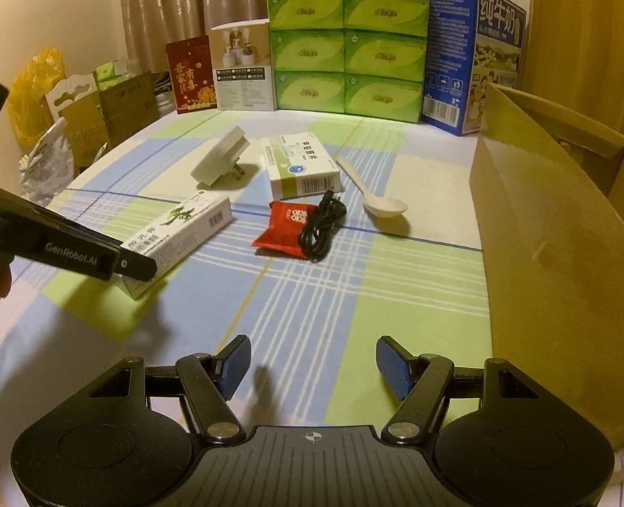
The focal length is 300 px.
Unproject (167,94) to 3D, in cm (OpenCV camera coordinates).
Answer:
(-69.5, -78.0, 123.2)

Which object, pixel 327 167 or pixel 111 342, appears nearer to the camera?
pixel 111 342

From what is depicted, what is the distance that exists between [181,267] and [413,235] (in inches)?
7.97

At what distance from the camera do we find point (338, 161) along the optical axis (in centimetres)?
36.6

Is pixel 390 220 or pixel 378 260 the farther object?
pixel 390 220

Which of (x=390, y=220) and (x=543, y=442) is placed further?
(x=390, y=220)

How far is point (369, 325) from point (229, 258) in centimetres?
12.5

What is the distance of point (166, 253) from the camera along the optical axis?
231mm

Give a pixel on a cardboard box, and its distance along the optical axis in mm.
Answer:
(560, 246), 105 mm

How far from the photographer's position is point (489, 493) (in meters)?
0.033

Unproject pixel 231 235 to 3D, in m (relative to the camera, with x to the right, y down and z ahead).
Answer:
(-0.073, -0.017, 0.273)

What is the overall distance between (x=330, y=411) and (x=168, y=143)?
0.481 meters

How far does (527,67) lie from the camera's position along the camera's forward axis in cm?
42.6

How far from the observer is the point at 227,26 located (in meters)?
0.445

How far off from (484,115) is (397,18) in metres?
0.245

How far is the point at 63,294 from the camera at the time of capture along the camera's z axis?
0.717 ft

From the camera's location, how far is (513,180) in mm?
175

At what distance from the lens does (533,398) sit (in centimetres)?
6.0
